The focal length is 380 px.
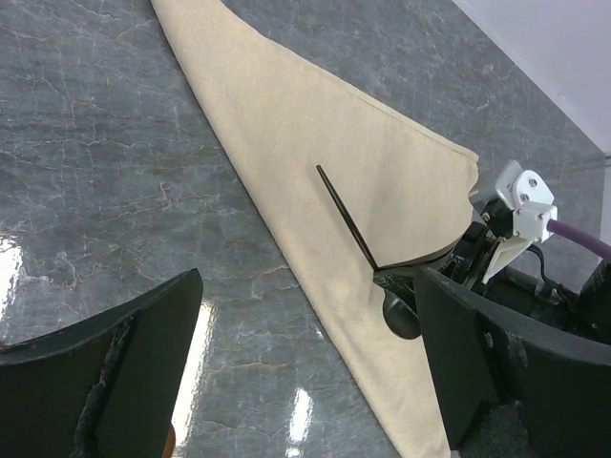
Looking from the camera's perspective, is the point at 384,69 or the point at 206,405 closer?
the point at 206,405

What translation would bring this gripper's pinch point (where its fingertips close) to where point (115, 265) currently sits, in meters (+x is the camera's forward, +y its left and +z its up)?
(0.133, 0.147, -0.008)

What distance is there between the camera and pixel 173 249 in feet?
1.006

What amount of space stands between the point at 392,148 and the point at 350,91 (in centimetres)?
8.6

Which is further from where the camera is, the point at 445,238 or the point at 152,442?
the point at 445,238

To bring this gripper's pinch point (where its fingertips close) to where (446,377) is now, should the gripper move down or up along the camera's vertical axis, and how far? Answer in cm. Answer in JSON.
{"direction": "down", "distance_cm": 2.7}

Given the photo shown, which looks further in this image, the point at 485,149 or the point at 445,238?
the point at 485,149

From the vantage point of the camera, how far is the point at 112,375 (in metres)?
0.082

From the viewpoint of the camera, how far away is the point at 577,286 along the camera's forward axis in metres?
0.743

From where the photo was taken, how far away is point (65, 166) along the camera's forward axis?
266 mm

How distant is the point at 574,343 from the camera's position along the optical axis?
74 millimetres

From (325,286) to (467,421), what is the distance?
29.0 cm

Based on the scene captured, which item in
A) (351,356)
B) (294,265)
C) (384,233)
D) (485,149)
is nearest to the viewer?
(294,265)

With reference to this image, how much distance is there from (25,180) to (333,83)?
293mm

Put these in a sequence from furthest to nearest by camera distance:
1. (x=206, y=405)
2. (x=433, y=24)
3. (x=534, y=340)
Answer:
(x=433, y=24) → (x=206, y=405) → (x=534, y=340)

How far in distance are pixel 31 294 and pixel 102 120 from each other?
0.439ft

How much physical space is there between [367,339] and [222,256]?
19.5cm

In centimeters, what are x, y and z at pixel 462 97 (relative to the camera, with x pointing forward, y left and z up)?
(53.8, -21.9, 19.2)

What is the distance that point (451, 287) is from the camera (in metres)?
0.116

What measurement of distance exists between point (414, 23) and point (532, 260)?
16.55 inches

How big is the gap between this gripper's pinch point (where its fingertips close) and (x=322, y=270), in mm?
239

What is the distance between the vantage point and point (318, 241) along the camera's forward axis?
38.6cm

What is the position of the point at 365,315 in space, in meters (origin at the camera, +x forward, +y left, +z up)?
(0.421, -0.061, -0.096)

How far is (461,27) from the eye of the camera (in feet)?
1.772

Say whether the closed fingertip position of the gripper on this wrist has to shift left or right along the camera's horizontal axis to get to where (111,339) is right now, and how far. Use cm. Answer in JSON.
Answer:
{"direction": "left", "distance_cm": 4.2}

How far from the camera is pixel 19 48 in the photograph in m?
0.252

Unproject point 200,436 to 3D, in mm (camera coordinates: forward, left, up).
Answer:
(316, 95, -176)
